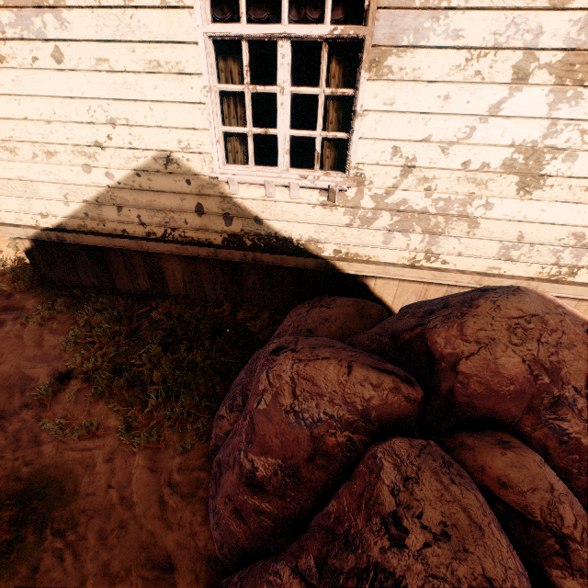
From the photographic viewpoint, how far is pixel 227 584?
149 centimetres

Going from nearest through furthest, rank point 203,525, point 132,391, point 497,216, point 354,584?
point 354,584, point 203,525, point 497,216, point 132,391

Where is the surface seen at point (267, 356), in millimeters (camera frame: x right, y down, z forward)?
(-173, 409, 1939)

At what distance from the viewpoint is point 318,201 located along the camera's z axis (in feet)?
10.1

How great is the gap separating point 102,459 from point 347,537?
2421mm

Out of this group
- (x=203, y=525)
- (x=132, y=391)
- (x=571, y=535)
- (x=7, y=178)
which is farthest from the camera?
(x=7, y=178)

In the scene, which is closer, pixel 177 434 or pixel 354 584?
pixel 354 584

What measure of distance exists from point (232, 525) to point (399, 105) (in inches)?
129

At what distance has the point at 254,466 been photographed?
1570mm

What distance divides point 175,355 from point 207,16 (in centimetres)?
325

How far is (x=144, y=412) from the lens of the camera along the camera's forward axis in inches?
114

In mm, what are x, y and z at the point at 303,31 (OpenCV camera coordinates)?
(75, -2041, 2287)

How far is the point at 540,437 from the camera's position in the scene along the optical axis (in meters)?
1.36

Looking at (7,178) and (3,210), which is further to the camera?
(3,210)

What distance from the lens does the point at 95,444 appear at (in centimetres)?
267

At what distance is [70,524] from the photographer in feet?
7.20

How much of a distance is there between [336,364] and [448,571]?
87 cm

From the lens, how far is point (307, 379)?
1.58m

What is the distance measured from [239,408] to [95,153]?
309cm

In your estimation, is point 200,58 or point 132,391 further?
point 132,391

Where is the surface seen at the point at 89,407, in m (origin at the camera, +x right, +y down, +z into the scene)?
(-2.07, 1.15, 2.97)

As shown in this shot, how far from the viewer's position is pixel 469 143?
8.41ft

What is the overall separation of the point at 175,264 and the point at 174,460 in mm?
2424
